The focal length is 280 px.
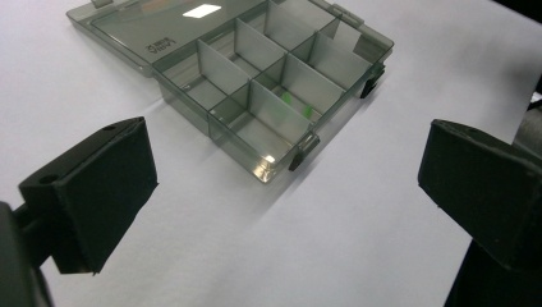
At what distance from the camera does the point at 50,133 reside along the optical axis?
8.66 inches

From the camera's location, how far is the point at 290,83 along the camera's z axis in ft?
0.89

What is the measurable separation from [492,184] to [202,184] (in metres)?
0.19

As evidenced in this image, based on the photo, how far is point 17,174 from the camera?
200 mm

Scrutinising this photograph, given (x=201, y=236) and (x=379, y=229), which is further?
(x=379, y=229)

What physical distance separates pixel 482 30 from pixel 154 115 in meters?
0.46

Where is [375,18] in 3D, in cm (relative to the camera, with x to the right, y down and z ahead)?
(14.0, -18.2, 37.2)

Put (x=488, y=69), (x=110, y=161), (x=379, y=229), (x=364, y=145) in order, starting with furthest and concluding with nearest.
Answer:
(x=488, y=69)
(x=364, y=145)
(x=379, y=229)
(x=110, y=161)

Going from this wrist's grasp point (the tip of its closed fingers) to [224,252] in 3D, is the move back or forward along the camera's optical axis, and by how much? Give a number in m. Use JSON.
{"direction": "forward", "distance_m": 0.087}

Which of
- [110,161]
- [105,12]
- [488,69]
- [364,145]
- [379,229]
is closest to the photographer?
[110,161]

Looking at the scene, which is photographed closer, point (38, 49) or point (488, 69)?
point (38, 49)

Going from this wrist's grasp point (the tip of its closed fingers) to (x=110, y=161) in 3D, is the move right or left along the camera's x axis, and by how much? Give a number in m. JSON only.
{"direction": "left", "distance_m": 0.046}

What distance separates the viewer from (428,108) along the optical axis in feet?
0.99

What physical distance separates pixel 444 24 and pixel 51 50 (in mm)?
481

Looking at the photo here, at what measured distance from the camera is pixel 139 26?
29.4 centimetres

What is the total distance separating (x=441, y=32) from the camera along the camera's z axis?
1.248ft

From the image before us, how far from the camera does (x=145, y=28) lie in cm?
29.3

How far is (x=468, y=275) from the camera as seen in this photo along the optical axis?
0.714 ft

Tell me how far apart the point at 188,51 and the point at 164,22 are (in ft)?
0.31

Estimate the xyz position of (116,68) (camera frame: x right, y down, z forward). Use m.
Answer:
(-0.148, -0.082, 0.265)

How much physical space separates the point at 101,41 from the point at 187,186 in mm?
177

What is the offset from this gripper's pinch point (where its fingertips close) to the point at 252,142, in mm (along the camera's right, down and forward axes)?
(-21, -5, 136)

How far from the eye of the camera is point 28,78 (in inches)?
9.57

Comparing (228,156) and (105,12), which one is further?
(105,12)

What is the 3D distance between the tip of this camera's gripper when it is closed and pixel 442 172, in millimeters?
54

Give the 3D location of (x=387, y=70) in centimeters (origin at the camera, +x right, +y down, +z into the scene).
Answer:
(13.6, -9.6, 32.1)

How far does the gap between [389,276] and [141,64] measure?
0.881 ft
